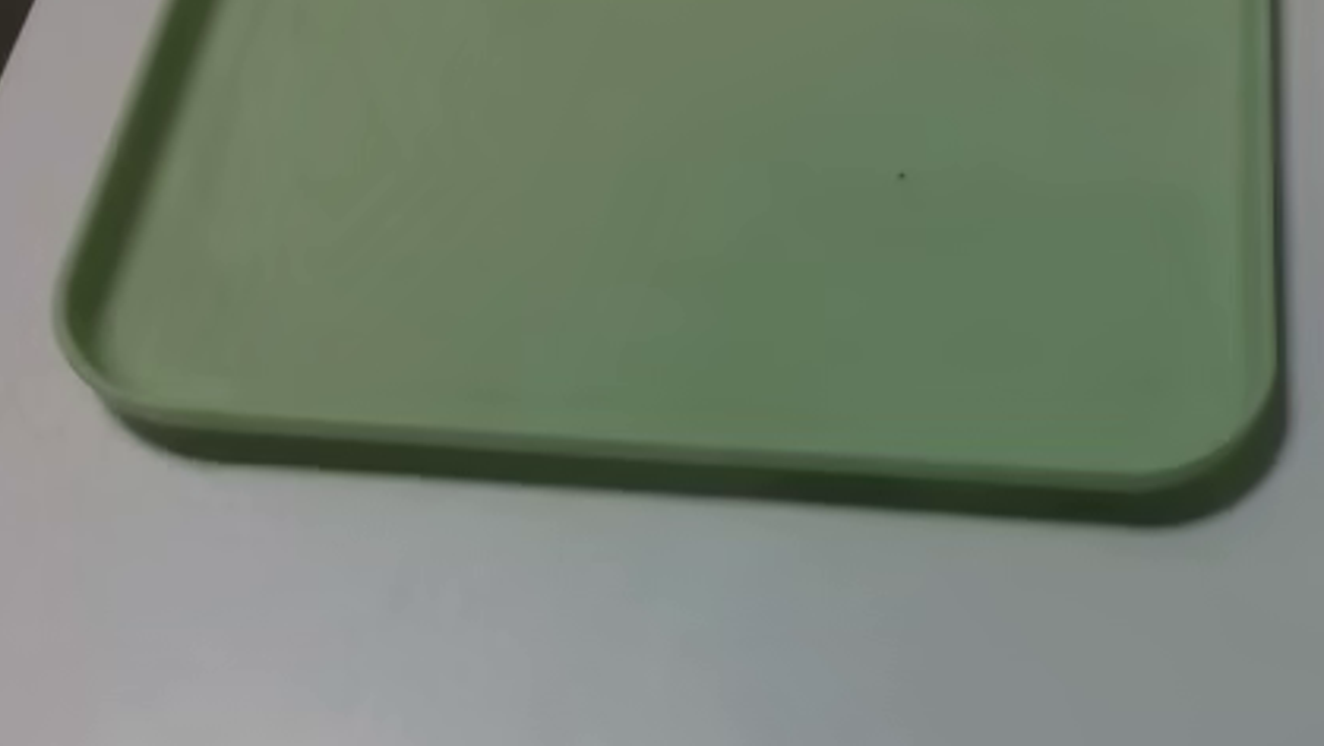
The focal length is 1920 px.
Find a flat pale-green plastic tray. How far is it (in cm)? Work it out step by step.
Location: (706, 134)
Edge pixels: (118, 140), (1278, 140)
Size in the image = 1278 - 118 = 1160 px
Real size ≈ 27.6 cm
Distance = focal length * real size / size in the image = 1920 * 27.6 / 1160 = 45.7 cm
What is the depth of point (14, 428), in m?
0.427
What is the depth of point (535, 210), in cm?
45.8
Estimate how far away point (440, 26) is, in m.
0.488
